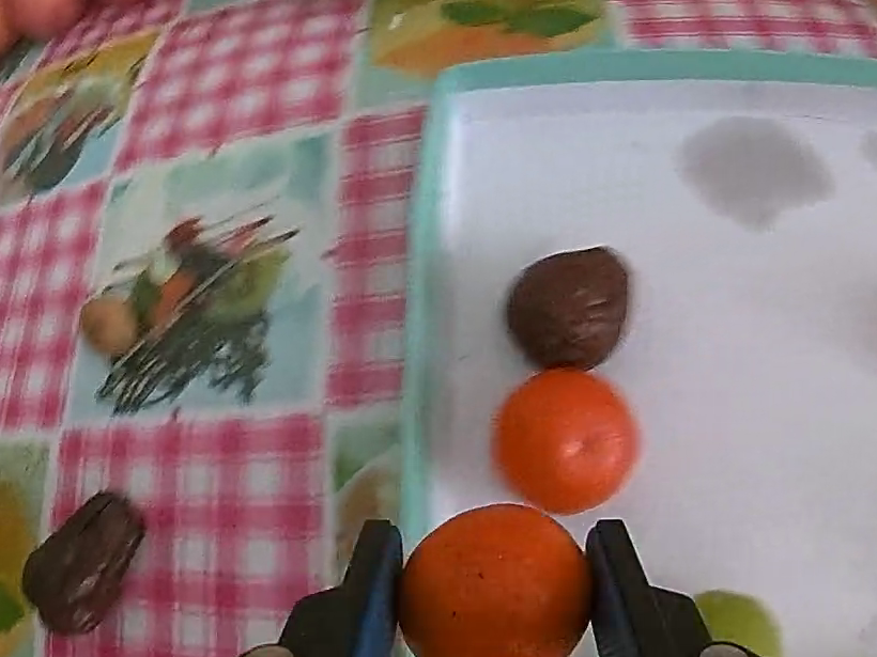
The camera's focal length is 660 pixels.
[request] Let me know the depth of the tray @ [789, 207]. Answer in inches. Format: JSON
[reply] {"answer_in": 8.3}
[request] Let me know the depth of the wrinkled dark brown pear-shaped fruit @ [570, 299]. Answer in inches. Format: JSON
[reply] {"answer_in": 7.0}
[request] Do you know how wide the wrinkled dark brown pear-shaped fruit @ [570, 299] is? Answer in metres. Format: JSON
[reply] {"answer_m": 0.035}
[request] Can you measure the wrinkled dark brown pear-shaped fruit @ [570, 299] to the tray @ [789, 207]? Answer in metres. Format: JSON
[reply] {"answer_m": 0.098}
